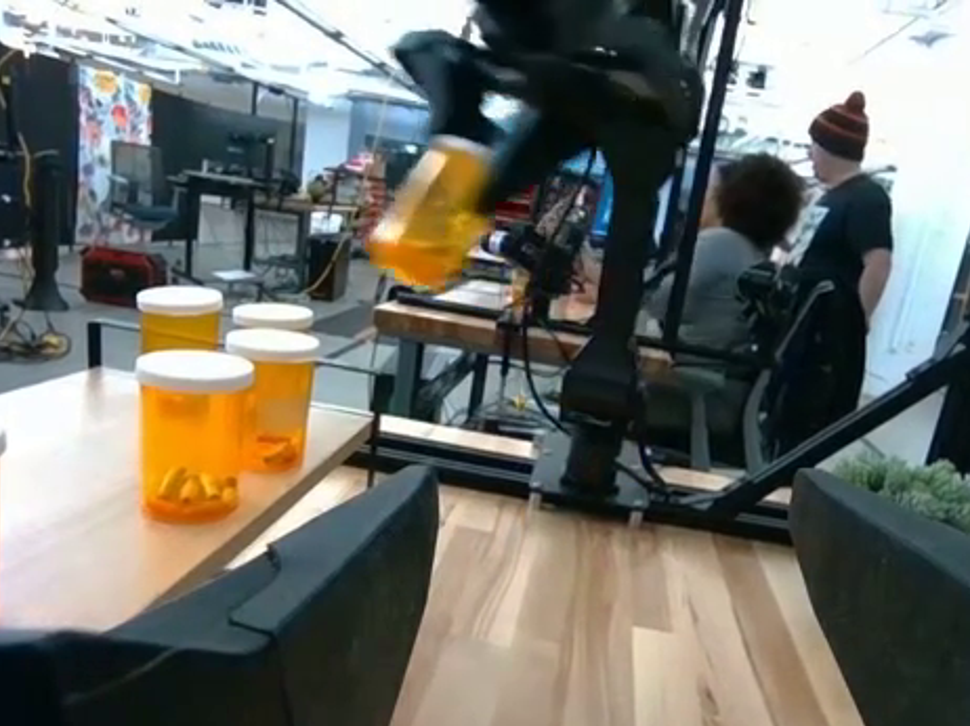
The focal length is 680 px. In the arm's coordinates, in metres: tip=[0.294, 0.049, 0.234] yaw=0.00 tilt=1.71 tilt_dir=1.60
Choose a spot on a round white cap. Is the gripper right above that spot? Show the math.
Round white cap: at (164, 301)
Going straight down, the gripper lands: below the image
Gap right in the image ~ -0.239 m
Gap up in the image ~ 0.279 m
Image right, in the arm's axes = (cos(yaw), sin(yaw)) = (cos(0.00), sin(0.00)) = (1.000, 0.000)
Image up, in the arm's axes = (-sin(yaw), cos(yaw)) = (0.000, 1.000)
Move = gap right * image right + gap up * image up = -0.239 * (1.000, 0.000) + 0.279 * (0.000, 1.000) = (-0.239, 0.279) m
Target = tip + move = (0.294, 0.049) + (-0.239, 0.279) = (0.055, 0.328) m
Distance to move = sqrt((-0.239)**2 + 0.279**2) = 0.367 m
Lined up (within 0.02 m)? 0.367 >= 0.02, so no
